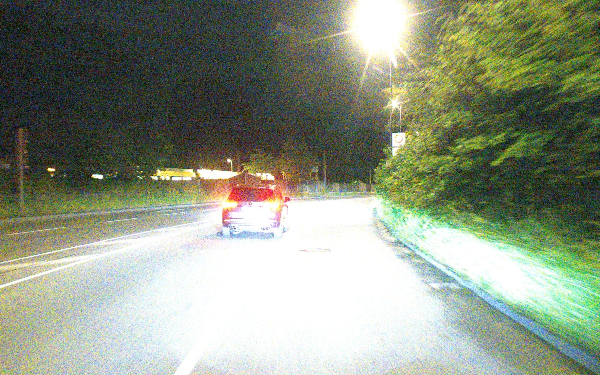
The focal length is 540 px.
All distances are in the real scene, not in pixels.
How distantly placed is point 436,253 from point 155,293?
560 cm

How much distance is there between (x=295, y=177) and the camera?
7352 cm

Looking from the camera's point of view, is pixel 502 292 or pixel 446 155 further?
pixel 446 155

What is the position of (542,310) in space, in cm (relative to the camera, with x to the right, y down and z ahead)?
(258, 124, 574)

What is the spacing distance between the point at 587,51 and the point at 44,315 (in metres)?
7.27

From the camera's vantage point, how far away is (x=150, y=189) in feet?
135

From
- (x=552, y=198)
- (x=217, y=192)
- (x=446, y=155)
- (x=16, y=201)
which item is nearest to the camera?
(x=552, y=198)

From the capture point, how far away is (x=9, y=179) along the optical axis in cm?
2833

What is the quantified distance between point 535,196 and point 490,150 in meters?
1.14

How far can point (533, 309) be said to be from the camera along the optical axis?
6.05m

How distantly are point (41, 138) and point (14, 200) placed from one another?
18.8 feet

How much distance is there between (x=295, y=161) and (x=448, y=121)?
213 feet

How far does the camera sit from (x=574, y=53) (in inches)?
283

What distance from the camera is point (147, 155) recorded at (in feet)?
141

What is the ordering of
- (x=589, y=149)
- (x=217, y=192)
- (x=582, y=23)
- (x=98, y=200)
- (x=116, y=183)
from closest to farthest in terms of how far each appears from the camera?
(x=582, y=23) → (x=589, y=149) → (x=98, y=200) → (x=116, y=183) → (x=217, y=192)

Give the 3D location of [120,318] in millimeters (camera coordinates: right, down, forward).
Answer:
(-2149, 1497, 6521)

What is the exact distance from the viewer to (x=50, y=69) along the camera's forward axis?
65488 millimetres

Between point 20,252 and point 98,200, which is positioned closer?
point 20,252

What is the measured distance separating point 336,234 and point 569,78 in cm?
1195

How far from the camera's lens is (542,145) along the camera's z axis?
9860mm

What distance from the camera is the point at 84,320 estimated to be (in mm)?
6436

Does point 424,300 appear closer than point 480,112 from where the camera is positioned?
Yes

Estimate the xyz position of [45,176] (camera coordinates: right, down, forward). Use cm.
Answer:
(-1480, -63, 3154)
